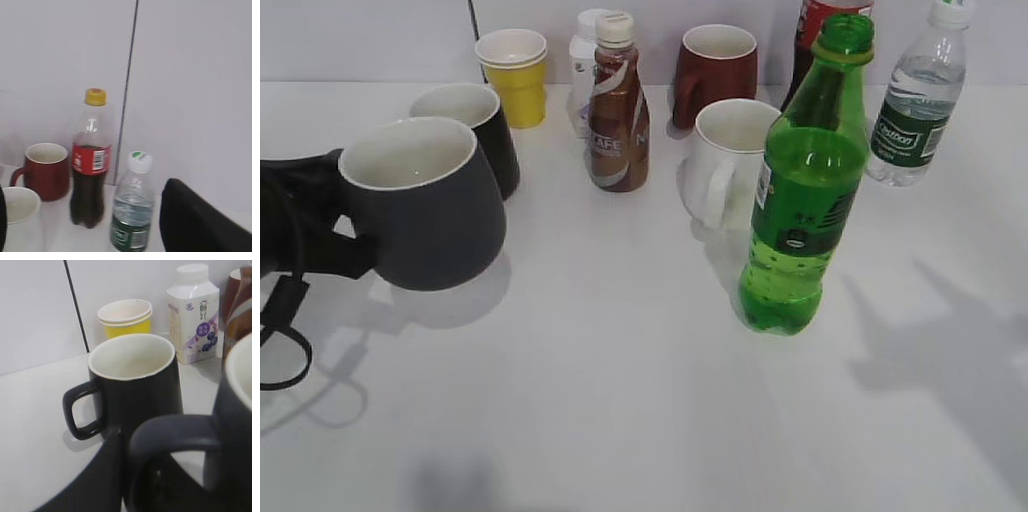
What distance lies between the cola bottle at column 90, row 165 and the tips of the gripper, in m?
Around 0.306m, I'd say.

